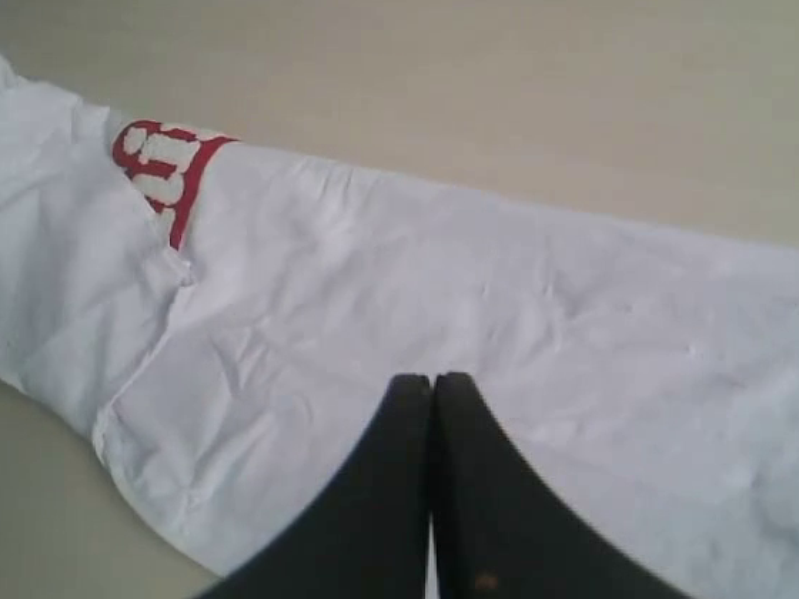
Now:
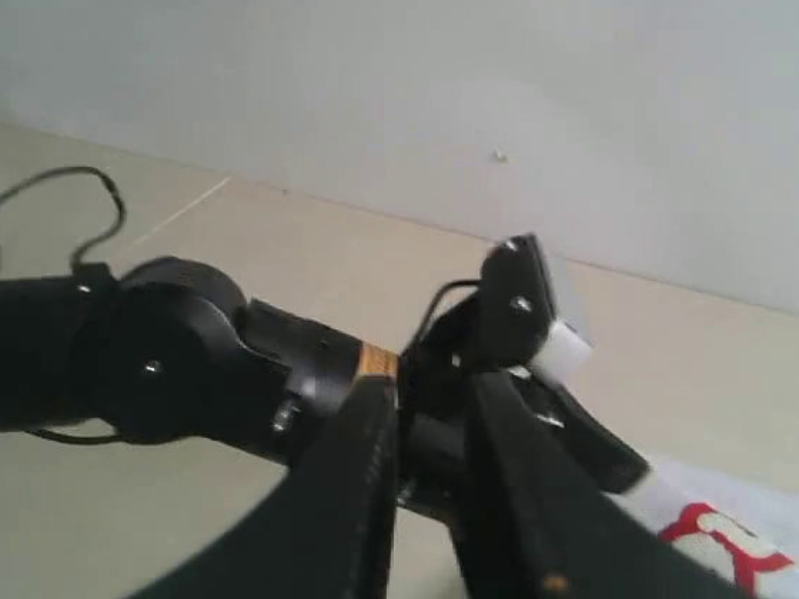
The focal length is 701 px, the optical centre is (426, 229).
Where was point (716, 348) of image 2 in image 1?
[586, 32]
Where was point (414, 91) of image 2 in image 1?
out of view
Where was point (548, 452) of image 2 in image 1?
on the gripper
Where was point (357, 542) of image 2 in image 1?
on the gripper
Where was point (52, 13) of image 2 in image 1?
out of view
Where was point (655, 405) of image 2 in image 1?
[505, 132]
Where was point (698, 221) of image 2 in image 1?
out of view
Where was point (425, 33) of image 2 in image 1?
out of view
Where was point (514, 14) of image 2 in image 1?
out of view
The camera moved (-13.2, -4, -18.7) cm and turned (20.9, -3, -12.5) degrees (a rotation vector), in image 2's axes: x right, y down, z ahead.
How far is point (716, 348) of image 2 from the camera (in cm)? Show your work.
Match in image 1: (586, 32)
Lens distortion: small
Corrected for the turn = (586, 32) rotated by (-20.9, 3, 12.5) degrees = (632, 333)
Disparity in x = 632 - 716 = -84 px
Pixels from centre = 632 - 426 = 206 px
Depth = (focal length * move right - pixels from centre * move ahead) / disparity = (701 * (-13.2) - 206 * (-18.7)) / (-84) = (-9253.2 - (-3852.2)) / (-84) = -5401 / (-84) = 64.3 cm
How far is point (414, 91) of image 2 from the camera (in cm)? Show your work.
Match in image 1: out of view, so can't triangulate
Depth ~ 77.0 cm
